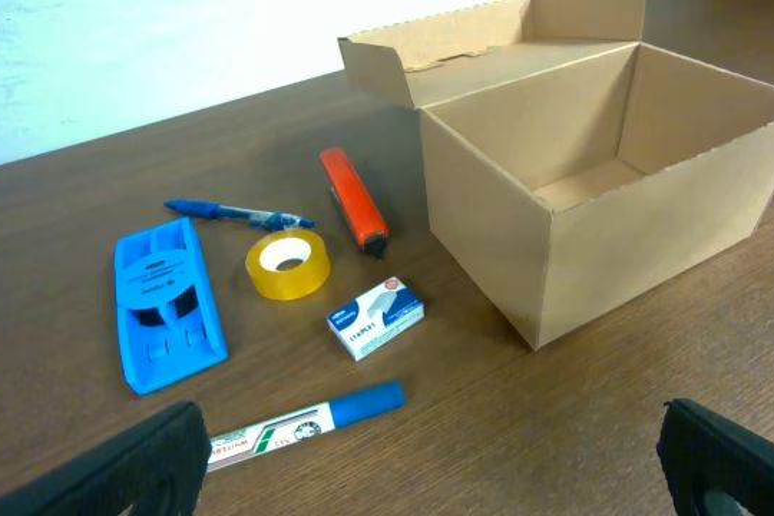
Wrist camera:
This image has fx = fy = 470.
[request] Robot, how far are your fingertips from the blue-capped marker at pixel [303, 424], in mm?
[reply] Roughly 163mm.
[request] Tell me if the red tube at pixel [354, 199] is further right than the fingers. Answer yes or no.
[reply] No.
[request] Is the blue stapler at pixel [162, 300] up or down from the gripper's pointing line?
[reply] In the gripper frame, pointing straight at the blue stapler at pixel [162, 300] requires the gripper to move down.
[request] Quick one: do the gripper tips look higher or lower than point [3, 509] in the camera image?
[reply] In the camera image, the gripper tips appear higher than point [3, 509].
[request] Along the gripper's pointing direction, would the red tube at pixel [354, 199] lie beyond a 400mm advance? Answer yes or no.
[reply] No.
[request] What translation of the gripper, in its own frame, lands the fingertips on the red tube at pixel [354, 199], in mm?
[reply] The TCP reaches the red tube at pixel [354, 199] after a tool-frame translation of 62mm to the left, 38mm down and 251mm forward.
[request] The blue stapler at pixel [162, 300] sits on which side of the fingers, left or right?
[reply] Should be left.
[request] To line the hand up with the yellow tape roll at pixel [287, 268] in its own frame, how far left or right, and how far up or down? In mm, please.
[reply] Move the gripper 107mm to the left and 77mm down.
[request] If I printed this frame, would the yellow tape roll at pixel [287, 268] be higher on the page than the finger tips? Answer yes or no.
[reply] Yes.
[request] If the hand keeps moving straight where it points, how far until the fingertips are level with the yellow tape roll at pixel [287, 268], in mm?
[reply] Around 218mm to go.
